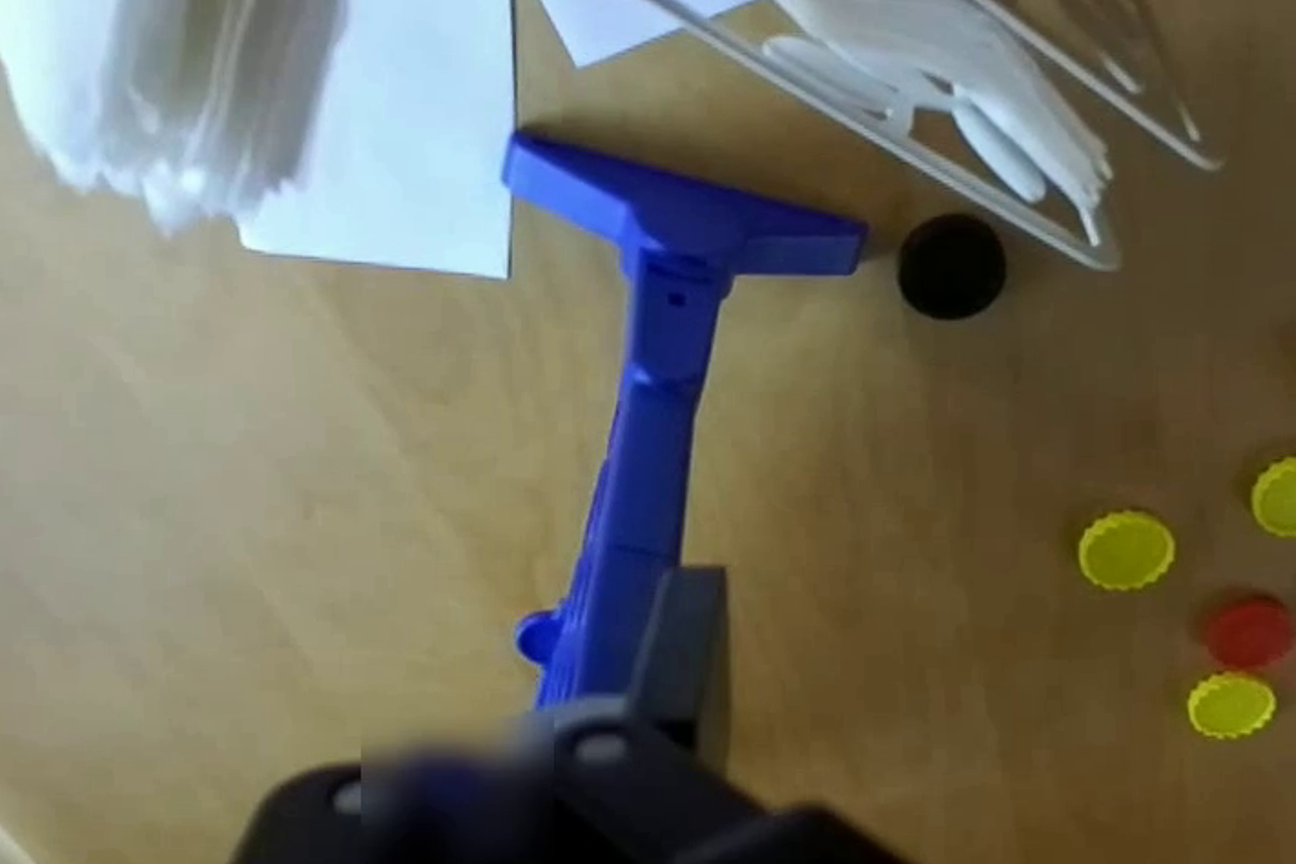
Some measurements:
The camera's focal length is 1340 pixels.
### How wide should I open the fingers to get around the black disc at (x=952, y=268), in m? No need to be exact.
It measures about 0.03 m.

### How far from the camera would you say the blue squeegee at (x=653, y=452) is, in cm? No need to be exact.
Somewhere near 30 cm.

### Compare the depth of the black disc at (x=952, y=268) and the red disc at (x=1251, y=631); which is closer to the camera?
Going with the black disc.

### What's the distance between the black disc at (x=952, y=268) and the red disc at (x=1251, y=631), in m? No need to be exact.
Straight line: 0.19 m.

